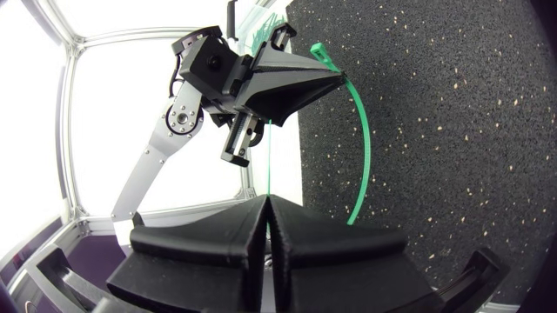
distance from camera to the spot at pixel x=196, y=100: 22.5 cm
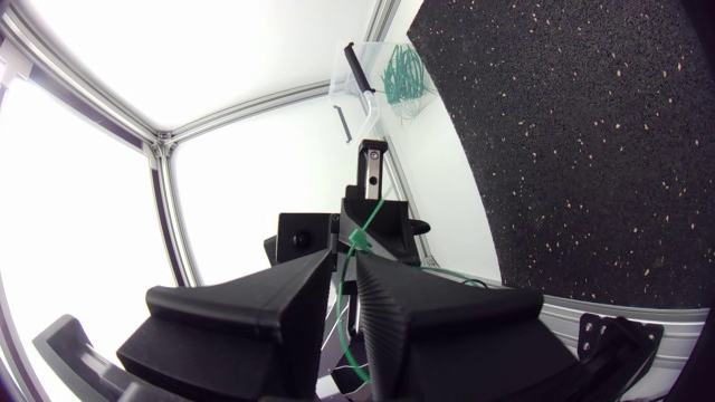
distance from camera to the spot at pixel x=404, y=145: 74.2 cm
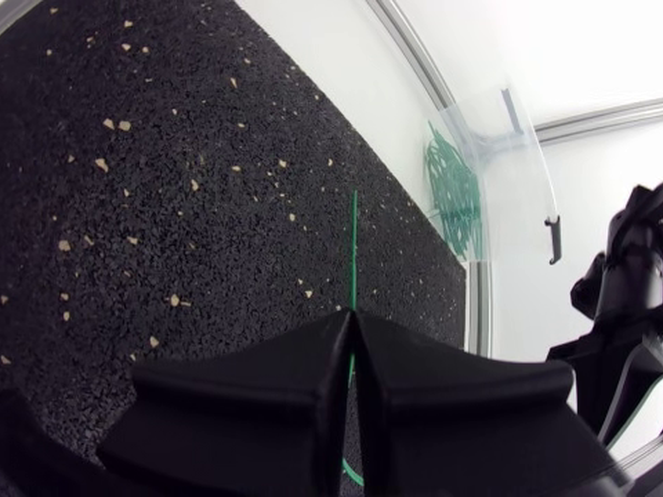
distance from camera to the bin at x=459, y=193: 39.0 cm
